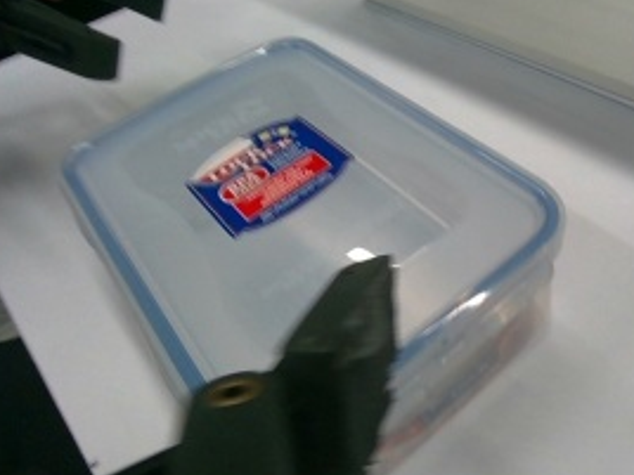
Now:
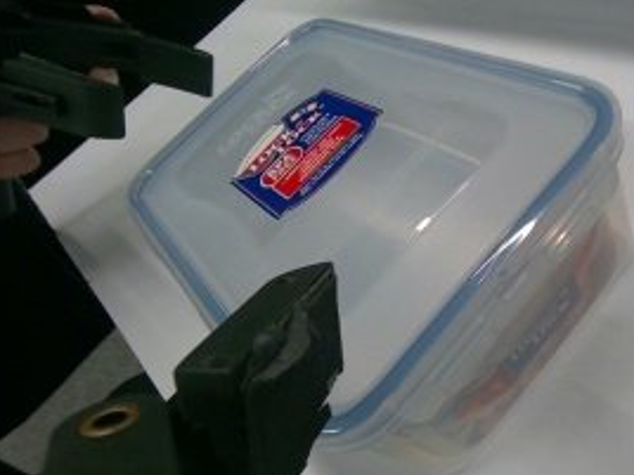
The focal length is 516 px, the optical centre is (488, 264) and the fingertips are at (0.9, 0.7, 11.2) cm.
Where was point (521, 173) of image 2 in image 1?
[476, 250]
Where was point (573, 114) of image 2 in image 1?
[526, 209]
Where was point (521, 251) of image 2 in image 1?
[465, 321]
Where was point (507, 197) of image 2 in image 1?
[463, 268]
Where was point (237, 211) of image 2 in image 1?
[190, 218]
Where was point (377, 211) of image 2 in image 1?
[338, 255]
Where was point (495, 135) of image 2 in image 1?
[458, 208]
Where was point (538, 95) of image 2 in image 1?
[498, 182]
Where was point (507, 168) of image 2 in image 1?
[465, 242]
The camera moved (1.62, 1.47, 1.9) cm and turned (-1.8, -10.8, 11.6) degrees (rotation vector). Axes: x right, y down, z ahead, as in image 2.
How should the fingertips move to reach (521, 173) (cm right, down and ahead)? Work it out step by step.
Match in image 1: (476, 250)
Lens distortion: small
Corrected for the turn = (476, 250) rotated by (1.8, 10.8, -11.6) degrees = (569, 226)
Disparity in y = 226 − 173 = 53 px
Pixels from centre = 226 − 264 = -38 px
Depth = (focal length × move down − pixels from centre × move ahead) ÷ disparity = (516 × 1.47 − (-38) × 1.9) ÷ 53 = (758.52 − (-72.2)) ÷ 53 = 830.72 ÷ 53 = 15.7 cm
Right of the camera = (x − centre x) × depth ÷ focal length = (521 − 488) × 15.7 ÷ 516 = 1.0 cm
Down from the camera = (y − centre y) × depth ÷ focal length = (173 − 264) × 15.7 ÷ 516 = -2.8 cm
From the fingertips = (right, down, depth) − fingertips = (1.0, -2.8, 15.7) − (0.9, 0.7, 11.2) = (0.1, -3.5, 4.5) cm
Would the fingertips close on that exact spot? no
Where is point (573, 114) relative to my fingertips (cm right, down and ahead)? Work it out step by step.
Match in image 1: (526, 209)
Lens distortion: small
Corrected for the turn = (526, 209) rotated by (1.8, 10.8, -11.6) degrees = (612, 174)
Disparity in y = 174 − 114 = 60 px
Pixels from centre = 174 − 264 = -90 px
Depth = (focal length × move down − pixels from centre × move ahead) ÷ disparity = (516 × 1.47 − (-90) × 1.9) ÷ 60 = (758.52 − (-171)) ÷ 60 = 929.52 ÷ 60 = 15.5 cm
Right of the camera = (x − centre x) × depth ÷ focal length = (573 − 488) × 15.5 ÷ 516 = 2.6 cm
Down from the camera = (y − centre y) × depth ÷ focal length = (114 − 264) × 15.5 ÷ 516 = -4.5 cm
From the fingertips = (right, down, depth) − fingertips = (2.6, -4.5, 15.5) − (0.9, 0.7, 11.2) = (1.7, -5.2, 4.3) cm
Would the fingertips close on that exact spot? no
